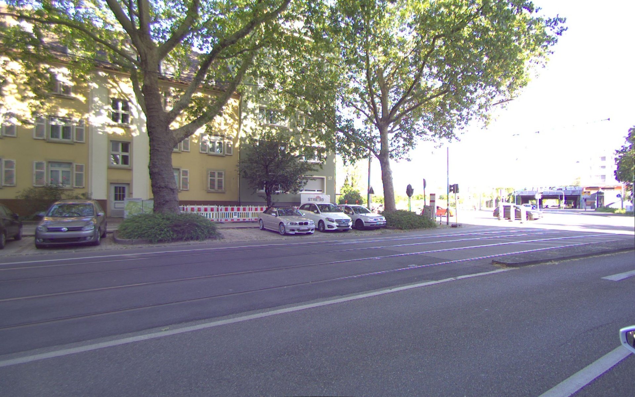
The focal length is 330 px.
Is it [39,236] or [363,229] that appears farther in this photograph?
[363,229]

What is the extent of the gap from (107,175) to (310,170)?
16430 mm

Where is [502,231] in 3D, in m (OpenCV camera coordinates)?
(8.94, 1.44, 15.92)

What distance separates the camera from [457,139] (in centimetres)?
2332

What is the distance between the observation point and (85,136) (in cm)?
2224

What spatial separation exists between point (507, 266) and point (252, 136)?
951 inches

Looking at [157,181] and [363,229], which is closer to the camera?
[157,181]

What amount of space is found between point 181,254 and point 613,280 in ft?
31.2

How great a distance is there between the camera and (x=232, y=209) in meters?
21.4

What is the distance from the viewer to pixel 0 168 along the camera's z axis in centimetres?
1987

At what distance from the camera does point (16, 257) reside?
26.5ft

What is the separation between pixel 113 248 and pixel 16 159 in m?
16.6

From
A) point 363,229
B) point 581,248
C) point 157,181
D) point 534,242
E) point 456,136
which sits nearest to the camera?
point 581,248

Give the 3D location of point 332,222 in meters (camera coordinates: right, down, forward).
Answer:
(0.65, 1.10, 17.40)

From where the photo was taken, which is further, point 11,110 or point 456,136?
point 456,136

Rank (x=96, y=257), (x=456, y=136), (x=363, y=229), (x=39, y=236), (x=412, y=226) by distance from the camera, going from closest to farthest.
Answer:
(x=96, y=257), (x=39, y=236), (x=363, y=229), (x=412, y=226), (x=456, y=136)

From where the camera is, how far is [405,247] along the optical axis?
10243 millimetres

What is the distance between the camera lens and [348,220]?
17.9 m

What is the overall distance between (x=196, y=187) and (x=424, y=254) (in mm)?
21733

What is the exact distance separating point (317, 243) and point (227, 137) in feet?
63.6

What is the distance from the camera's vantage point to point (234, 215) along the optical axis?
21.4 meters

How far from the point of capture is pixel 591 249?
9.52 meters

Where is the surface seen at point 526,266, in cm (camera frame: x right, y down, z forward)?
(469, 143, 740)
